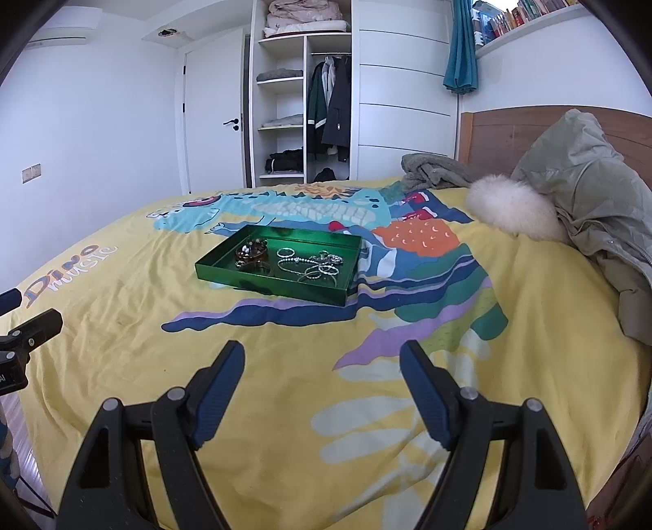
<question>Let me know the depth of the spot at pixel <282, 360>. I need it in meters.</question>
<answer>Depth: 0.30m.</answer>
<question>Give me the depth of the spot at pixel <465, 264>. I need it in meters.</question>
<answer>0.39m from the camera.</answer>
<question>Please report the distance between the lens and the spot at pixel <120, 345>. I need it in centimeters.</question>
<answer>I'd say 29cm.</answer>
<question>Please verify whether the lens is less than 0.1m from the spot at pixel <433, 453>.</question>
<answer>No.</answer>
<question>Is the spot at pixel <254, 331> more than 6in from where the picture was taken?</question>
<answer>Yes.</answer>
